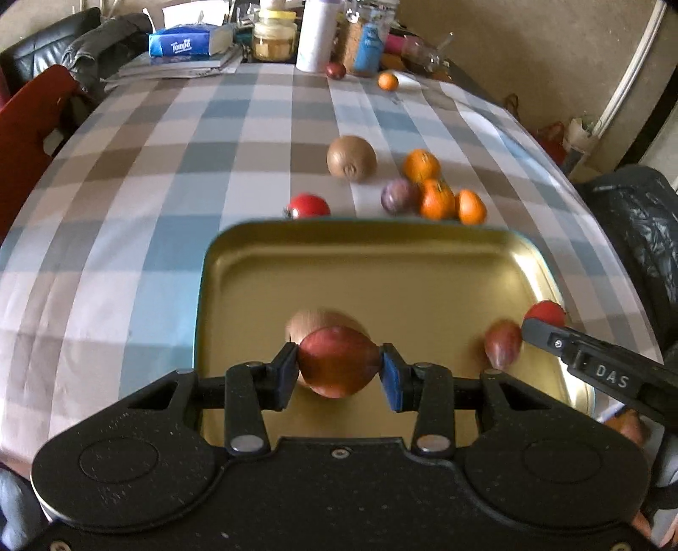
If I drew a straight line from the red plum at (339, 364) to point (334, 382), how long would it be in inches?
I get 0.3 in.
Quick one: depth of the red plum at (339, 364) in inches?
Looks like 4.9 in.
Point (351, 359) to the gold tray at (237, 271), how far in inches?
Around 5.6 in, point to point.
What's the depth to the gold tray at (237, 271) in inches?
Close to 9.2 in.
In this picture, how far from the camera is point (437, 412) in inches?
The depth is 2.8 in.
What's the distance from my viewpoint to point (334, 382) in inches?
About 4.9 in from the camera.
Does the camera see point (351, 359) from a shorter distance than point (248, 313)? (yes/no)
Yes
